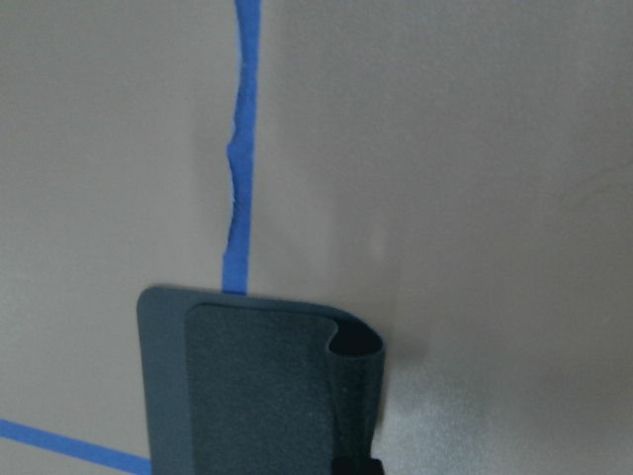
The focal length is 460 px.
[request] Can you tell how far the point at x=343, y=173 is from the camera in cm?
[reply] I'd say 15.2 cm.
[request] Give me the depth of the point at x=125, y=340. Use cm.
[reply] 18.9 cm from the camera.
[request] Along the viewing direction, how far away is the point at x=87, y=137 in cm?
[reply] 17.0 cm.
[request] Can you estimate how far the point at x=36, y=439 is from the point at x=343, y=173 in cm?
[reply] Just about 19.4 cm.
